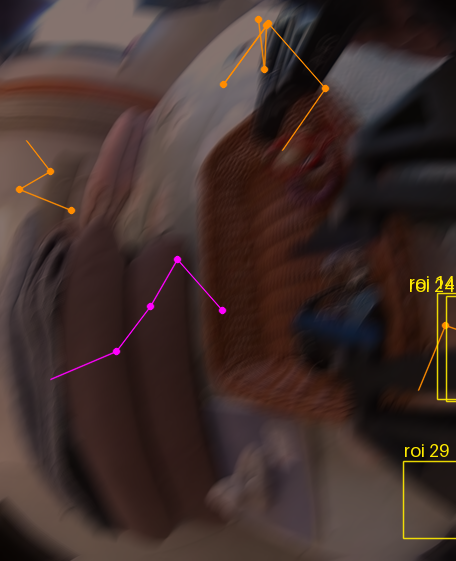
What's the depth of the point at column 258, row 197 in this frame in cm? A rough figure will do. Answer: Approx. 24 centimetres.
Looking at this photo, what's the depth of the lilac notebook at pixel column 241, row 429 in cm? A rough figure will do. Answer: Approx. 24 centimetres.
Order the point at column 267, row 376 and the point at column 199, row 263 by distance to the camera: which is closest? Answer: The point at column 267, row 376.
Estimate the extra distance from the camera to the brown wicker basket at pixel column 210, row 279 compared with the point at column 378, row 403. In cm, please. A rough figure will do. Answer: Approx. 16 centimetres.
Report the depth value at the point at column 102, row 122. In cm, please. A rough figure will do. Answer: Approx. 123 centimetres.
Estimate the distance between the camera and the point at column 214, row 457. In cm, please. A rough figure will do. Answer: Approx. 28 centimetres.
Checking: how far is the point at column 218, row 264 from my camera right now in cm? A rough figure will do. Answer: Approx. 23 centimetres.
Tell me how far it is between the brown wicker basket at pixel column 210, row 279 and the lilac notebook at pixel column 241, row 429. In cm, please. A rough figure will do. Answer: Approx. 20 centimetres.
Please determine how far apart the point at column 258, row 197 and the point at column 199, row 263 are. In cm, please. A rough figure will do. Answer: Approx. 16 centimetres.
